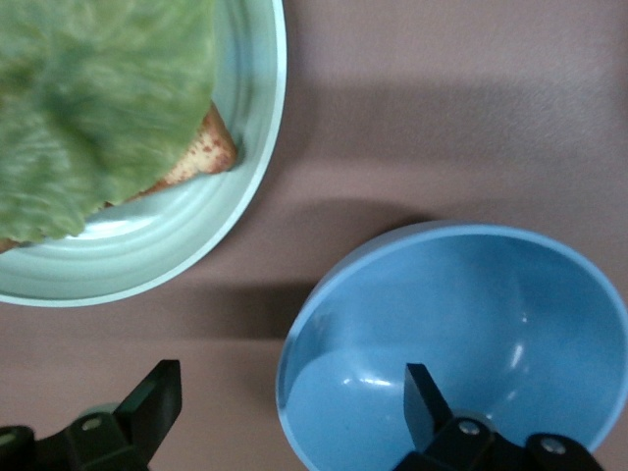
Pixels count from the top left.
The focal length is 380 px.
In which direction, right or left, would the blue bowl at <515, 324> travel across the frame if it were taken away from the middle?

right

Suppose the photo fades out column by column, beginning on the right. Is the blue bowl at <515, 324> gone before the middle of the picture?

yes

